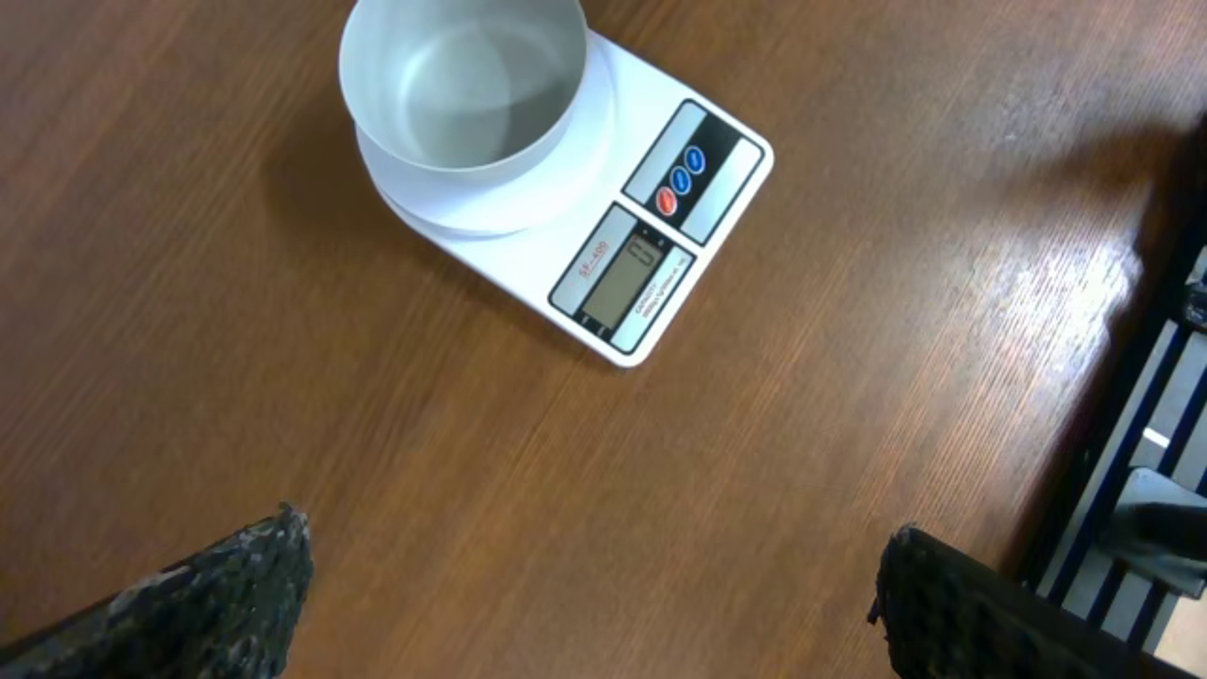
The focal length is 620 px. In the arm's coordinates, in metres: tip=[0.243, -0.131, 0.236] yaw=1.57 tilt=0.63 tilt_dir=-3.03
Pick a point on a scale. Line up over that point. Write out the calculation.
Scale: pixel (596, 234)
Where the gripper would land: (637, 476)
Offset right in the picture ≈ -0.021 m
Offset up in the picture ≈ 0.131 m
Picture right, in the arm's axes = (cos(yaw), sin(yaw)) = (cos(1.57), sin(1.57)) = (0.001, 1.000)
Picture up, in the arm's axes = (-sin(yaw), cos(yaw)) = (-1.000, 0.001)
Move = offset right · picture right + offset up · picture up = -0.021 · (0.001, 1.000) + 0.131 · (-1.000, 0.001) = (-0.131, -0.021) m
New position = tip + move = (0.243, -0.131) + (-0.131, -0.021) = (0.112, -0.152) m
Length of the move = √((-0.131)² + (-0.021)²) = 0.133 m
Already lined up (within 0.02 m)? 0.133 ≥ 0.02, so no
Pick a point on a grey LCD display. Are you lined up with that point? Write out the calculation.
Grey LCD display: pixel (630, 270)
Where the gripper would land: (637, 476)
Offset right in the picture ≈ -0.003 m
Offset up in the picture ≈ 0.112 m
Picture right, in the arm's axes = (cos(yaw), sin(yaw)) = (cos(1.57), sin(1.57)) = (0.001, 1.000)
Picture up, in the arm's axes = (-sin(yaw), cos(yaw)) = (-1.000, 0.001)
Move = offset right · picture right + offset up · picture up = -0.003 · (0.001, 1.000) + 0.112 · (-1.000, 0.001) = (-0.112, -0.003) m
New position = tip + move = (0.243, -0.131) + (-0.112, -0.003) = (0.131, -0.134) m
Length of the move = √((-0.112)² + (-0.003)²) = 0.112 m
Lined up (within 0.02 m)? 0.112 ≥ 0.02, so no
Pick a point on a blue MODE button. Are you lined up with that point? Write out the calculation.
Blue MODE button: pixel (693, 157)
Where the gripper would land: (637, 476)
Offset right in the picture ≈ 0.032 m
Offset up in the picture ≈ 0.177 m
Picture right, in the arm's axes = (cos(yaw), sin(yaw)) = (cos(1.57), sin(1.57)) = (0.001, 1.000)
Picture up, in the arm's axes = (-sin(yaw), cos(yaw)) = (-1.000, 0.001)
Move = offset right · picture right + offset up · picture up = 0.032 · (0.001, 1.000) + 0.177 · (-1.000, 0.001) = (-0.177, 0.032) m
New position = tip + move = (0.243, -0.131) + (-0.177, 0.032) = (0.066, -0.099) m
Length of the move = √((-0.177)² + 0.032²) = 0.180 m
Lined up (within 0.02 m)? 0.180 ≥ 0.02, so no
